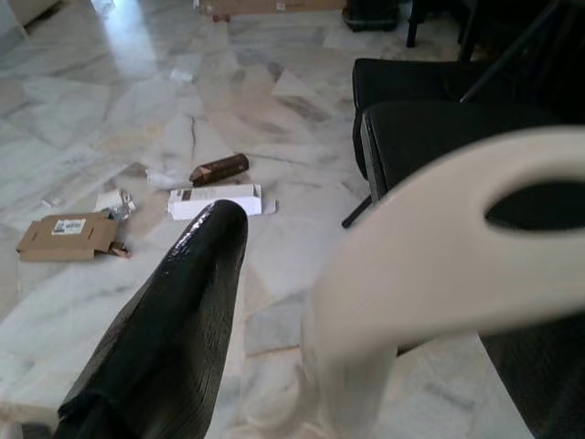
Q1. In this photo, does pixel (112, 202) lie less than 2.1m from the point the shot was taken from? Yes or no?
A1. yes

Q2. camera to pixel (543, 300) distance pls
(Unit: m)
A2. It's 0.073m away.

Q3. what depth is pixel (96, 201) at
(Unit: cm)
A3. It's about 119.7cm away.

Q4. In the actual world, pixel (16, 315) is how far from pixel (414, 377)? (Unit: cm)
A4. Estimated: 96.5cm.

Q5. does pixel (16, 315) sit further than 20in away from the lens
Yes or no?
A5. yes

